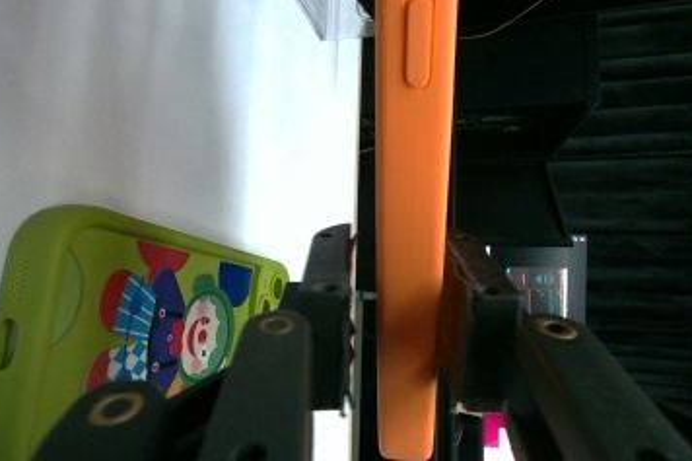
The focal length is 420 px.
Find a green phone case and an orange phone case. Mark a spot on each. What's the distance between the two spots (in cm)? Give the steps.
Green phone case: pixel (131, 298), depth ≈ 13.0 cm
Orange phone case: pixel (415, 16), depth ≈ 6.8 cm
Difference across the image ≈ 9.6 cm
Depth difference = 13.0 - 6.8 = 6.2 cm
Total distance = √(difference across the image² + depth difference²) = √(9.6² + 6.2²) = 11.4 cm
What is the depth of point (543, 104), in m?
1.210
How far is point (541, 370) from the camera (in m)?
0.064
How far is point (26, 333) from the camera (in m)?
0.099
